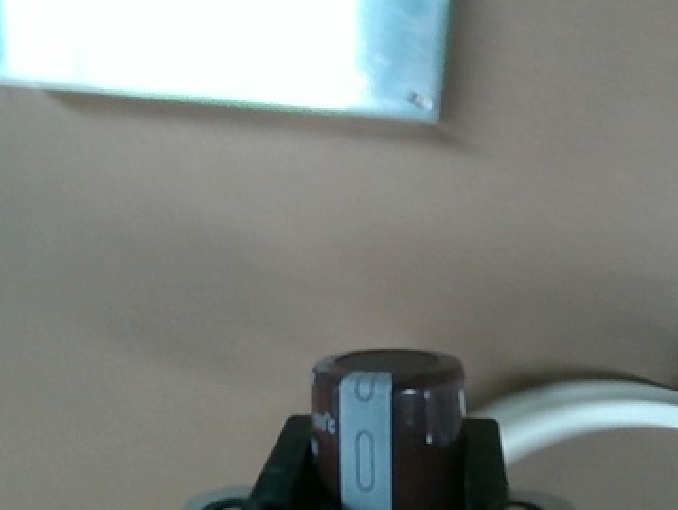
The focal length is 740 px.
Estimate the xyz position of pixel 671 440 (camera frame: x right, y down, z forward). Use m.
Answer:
(0.113, 0.063, 0.241)

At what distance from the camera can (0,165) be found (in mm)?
256

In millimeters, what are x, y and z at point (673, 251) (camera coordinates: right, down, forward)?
(111, -1, 232)

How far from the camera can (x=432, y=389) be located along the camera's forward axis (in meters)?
0.133

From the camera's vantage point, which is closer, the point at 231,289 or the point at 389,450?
the point at 389,450

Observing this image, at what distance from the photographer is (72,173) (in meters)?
0.253

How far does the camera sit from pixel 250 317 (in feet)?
0.828

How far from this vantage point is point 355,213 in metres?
0.243

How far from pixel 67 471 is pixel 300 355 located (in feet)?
0.294

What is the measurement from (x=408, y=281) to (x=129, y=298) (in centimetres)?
9.3

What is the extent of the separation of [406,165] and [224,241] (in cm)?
6.5

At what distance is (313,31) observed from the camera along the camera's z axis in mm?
199

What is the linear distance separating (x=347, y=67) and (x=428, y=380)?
3.92 inches

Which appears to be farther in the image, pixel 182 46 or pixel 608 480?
pixel 608 480

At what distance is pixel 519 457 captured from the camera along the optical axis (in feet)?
0.812

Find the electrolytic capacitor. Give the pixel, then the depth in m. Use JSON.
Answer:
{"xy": [387, 482], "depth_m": 0.131}

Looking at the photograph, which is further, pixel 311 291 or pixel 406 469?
pixel 311 291

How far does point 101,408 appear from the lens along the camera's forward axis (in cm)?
26.3
